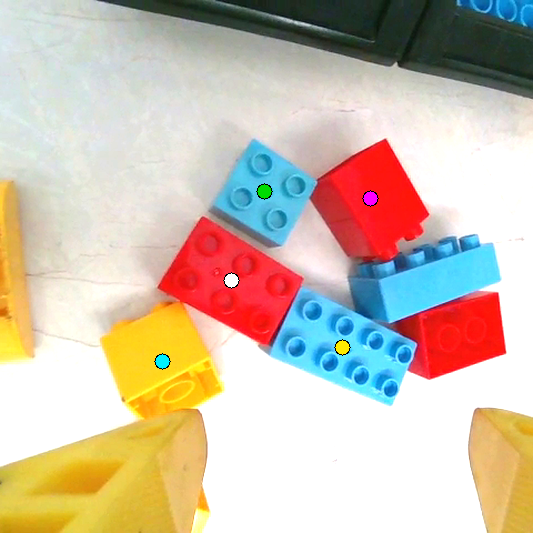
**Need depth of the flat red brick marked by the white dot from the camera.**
From where the picture was taken, the flat red brick marked by the white dot is about 17 centimetres away.

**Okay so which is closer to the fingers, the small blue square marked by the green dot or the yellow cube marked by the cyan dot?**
Of the small blue square marked by the green dot and the yellow cube marked by the cyan dot, the manipulator's fingertips sit nearer to the yellow cube.

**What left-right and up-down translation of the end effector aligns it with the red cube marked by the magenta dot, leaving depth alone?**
Getting the TCP in line with the red cube marked by the magenta dot takes 1 centimetre to the right and 2 centimetres up.

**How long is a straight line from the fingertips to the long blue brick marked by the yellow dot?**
The distance from the fingertips to the long blue brick marked by the yellow dot is 9 centimetres.

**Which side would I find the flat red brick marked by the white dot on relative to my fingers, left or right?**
From the hand's current position, the flat red brick marked by the white dot is to the left.

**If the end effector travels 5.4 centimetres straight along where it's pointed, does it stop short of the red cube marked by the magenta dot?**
yes

